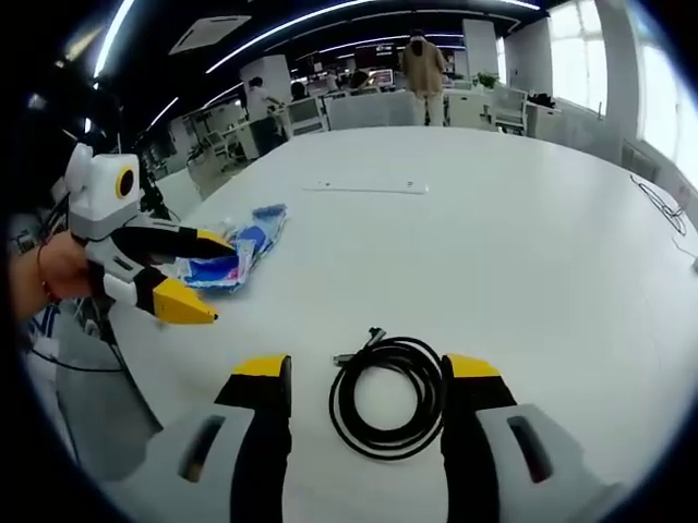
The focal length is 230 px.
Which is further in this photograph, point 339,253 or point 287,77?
point 287,77

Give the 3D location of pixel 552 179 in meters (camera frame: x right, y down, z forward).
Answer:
(0.509, -0.200, 0.428)

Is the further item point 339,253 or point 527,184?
point 527,184

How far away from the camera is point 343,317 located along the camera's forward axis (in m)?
0.268

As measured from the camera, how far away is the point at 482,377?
6.8 cm

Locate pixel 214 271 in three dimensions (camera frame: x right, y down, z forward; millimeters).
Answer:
(-246, 29, 330)

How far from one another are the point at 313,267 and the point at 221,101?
569.1cm

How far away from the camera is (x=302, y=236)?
0.401 m

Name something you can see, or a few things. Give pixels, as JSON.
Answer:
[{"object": "coiled black cable", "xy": [387, 394]}, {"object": "packet", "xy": [240, 256]}]

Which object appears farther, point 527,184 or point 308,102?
point 308,102

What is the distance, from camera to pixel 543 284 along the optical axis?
0.239 metres

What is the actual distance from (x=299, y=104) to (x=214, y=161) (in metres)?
2.917

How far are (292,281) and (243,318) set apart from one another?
9.2 cm

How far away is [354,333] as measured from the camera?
0.250m

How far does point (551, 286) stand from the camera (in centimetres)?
23.3

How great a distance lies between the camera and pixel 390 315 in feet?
0.853

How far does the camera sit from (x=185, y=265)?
336 mm

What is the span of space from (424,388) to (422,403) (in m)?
0.015
